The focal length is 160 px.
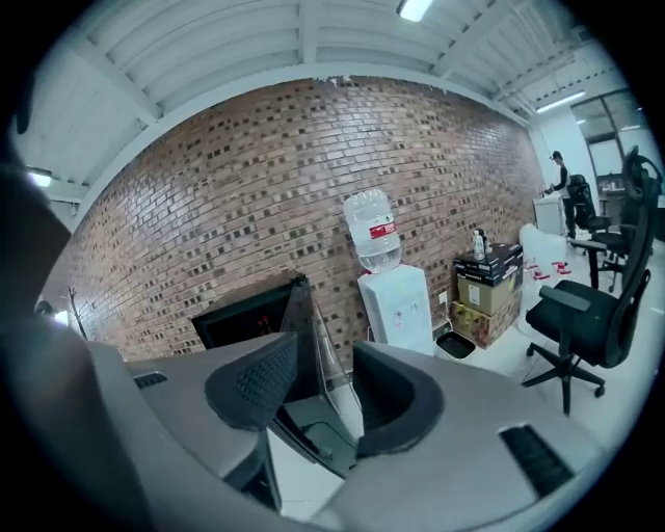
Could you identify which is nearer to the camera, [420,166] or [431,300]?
[420,166]

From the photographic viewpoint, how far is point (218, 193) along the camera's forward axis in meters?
0.871

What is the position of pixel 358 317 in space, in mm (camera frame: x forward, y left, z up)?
(1071, -224, -421)

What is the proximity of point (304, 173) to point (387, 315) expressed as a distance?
0.973m

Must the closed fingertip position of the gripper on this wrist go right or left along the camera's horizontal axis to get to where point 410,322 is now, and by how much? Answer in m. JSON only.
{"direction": "right", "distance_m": 0.467}

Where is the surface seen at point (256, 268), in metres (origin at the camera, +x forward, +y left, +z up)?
(0.949, 0.454, -0.064)

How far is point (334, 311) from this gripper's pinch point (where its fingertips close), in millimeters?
986

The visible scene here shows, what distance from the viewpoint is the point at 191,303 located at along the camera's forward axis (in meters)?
0.903

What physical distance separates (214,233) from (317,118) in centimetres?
106.9

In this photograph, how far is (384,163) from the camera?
3.282 feet

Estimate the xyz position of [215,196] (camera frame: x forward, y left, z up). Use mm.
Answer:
(869, 737, 406)

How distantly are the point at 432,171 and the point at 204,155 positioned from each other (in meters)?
1.761

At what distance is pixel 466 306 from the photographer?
1.013 meters

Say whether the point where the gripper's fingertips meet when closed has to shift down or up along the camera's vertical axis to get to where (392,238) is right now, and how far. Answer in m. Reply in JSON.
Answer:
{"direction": "up", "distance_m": 0.158}

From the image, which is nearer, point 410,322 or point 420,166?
point 410,322

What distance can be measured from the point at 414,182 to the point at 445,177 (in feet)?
1.244

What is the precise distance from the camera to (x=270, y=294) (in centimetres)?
45.1

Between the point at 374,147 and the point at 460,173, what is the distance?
91.9cm

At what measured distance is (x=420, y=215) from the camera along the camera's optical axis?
3.513ft

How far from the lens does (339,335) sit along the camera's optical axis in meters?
1.062

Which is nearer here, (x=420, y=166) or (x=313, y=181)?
(x=313, y=181)

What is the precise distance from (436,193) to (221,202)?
1601 mm

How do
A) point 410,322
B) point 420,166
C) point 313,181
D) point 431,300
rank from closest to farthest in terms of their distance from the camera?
point 410,322 → point 313,181 → point 420,166 → point 431,300

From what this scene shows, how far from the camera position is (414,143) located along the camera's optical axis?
101.9 cm

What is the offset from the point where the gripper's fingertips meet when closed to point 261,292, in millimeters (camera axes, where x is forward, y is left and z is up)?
(349, 196, -51)

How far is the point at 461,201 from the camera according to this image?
1.124m

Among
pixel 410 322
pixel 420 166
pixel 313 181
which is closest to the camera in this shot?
pixel 410 322
